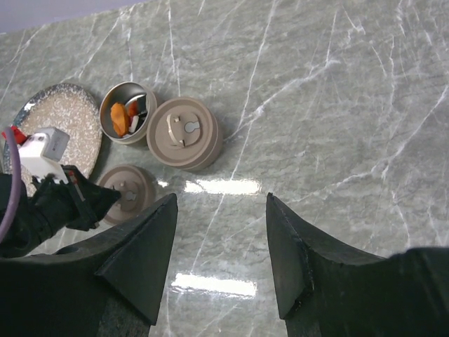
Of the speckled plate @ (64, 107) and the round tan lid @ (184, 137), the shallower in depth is the round tan lid.
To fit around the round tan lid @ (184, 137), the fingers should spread 4.9 in.
